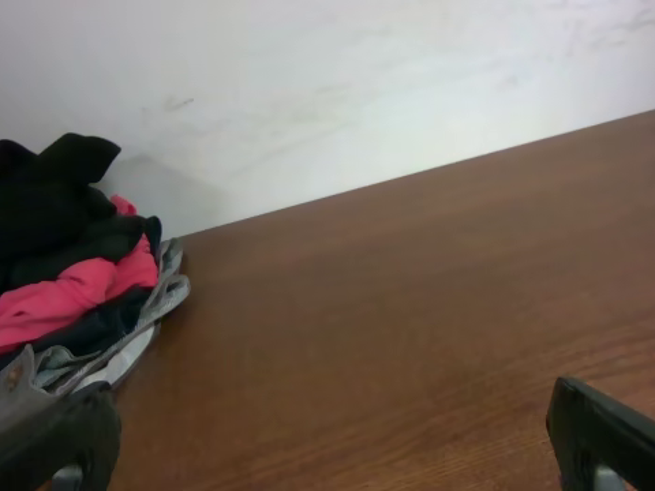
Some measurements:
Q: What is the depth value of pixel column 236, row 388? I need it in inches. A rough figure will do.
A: 14
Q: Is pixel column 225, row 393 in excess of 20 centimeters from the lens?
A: yes
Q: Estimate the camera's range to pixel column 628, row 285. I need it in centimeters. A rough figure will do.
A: 36
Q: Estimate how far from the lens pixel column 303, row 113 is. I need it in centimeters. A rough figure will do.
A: 58
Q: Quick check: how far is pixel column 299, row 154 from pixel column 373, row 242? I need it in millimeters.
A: 182
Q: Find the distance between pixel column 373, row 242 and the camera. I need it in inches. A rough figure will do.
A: 20
